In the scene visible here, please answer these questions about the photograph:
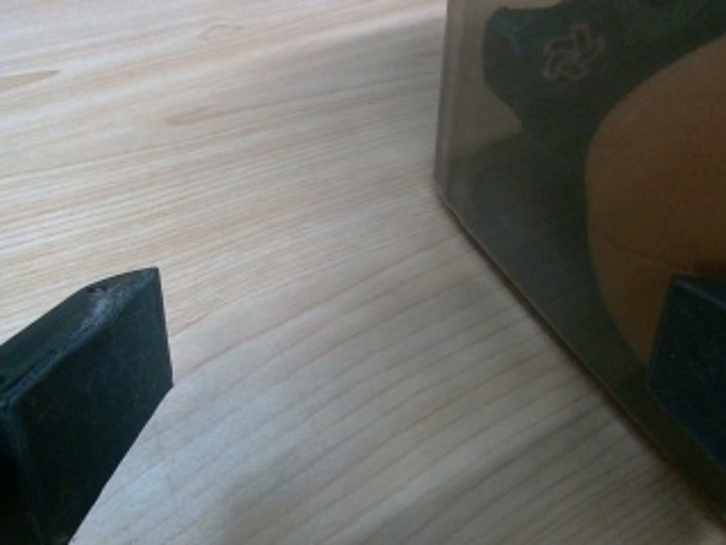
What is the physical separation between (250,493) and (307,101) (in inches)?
6.06

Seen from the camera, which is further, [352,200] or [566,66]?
[352,200]

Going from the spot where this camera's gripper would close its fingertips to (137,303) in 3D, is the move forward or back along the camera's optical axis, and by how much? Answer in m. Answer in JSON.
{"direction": "back", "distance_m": 0.032}

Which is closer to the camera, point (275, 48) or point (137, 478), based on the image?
point (137, 478)

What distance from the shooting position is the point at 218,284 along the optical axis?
0.504 ft

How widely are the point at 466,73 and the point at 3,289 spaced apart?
0.152m

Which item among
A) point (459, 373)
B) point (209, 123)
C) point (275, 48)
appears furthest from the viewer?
point (275, 48)

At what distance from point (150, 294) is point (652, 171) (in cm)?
10.0

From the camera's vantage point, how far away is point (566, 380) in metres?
0.139

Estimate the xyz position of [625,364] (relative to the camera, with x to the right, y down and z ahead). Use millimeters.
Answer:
(64, 22, 120)

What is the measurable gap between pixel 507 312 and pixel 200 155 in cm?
12.5

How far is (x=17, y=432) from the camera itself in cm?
5.7

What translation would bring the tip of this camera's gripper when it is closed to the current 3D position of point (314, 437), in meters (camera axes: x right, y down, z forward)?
(-0.022, 0.035, 0.014)

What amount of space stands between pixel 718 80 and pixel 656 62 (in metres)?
0.012

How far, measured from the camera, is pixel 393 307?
151mm

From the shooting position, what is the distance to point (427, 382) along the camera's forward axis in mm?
137

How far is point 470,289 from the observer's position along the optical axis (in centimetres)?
15.6

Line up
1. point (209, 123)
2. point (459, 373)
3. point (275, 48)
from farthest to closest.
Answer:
1. point (275, 48)
2. point (209, 123)
3. point (459, 373)

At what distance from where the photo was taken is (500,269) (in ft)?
0.517

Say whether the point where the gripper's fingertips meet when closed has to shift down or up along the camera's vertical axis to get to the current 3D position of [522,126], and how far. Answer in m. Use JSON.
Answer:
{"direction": "up", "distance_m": 0.045}

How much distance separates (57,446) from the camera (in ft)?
0.208

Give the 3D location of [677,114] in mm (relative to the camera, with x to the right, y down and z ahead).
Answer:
(59, -30, 92)

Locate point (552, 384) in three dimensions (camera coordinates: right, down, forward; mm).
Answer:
(53, 32, 138)

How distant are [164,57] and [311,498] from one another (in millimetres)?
200

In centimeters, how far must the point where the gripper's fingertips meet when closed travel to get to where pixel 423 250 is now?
5.3

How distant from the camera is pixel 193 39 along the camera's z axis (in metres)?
0.231
